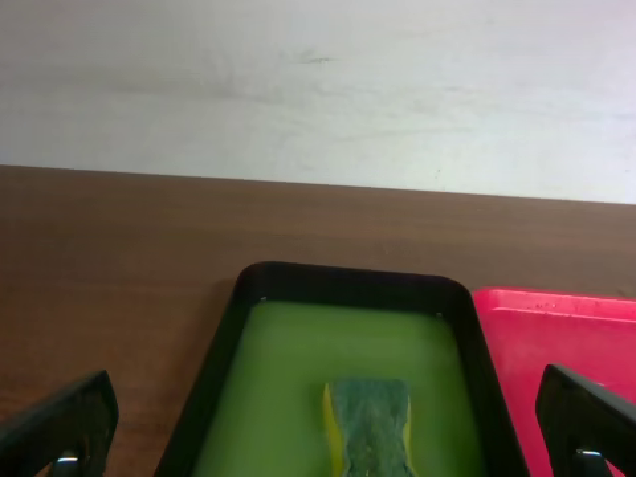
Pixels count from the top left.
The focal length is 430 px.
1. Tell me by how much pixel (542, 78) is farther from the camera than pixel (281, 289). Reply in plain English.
Depth difference is 162 millimetres.
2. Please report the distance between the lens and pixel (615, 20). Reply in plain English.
Pixel (615, 20) sits about 500 millimetres away.
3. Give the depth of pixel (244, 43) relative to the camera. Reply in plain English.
Roughly 540 millimetres.
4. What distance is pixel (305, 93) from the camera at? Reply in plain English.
Close to 565 millimetres.
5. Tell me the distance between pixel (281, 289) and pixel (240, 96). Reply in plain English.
That's roughly 313 millimetres.
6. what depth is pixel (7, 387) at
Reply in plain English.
292 millimetres or so.
